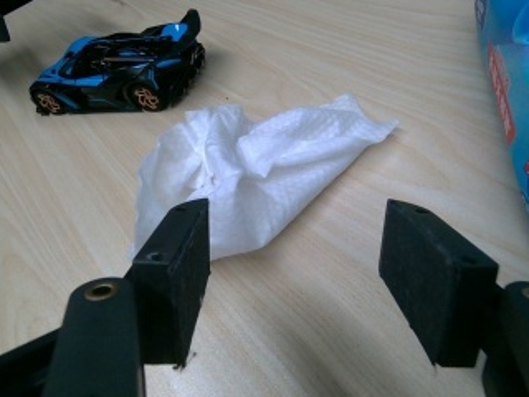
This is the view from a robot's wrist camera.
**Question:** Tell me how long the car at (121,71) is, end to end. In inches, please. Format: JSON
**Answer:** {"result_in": 5.1}

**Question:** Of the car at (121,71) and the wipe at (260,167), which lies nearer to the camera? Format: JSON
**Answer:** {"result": "wipe"}

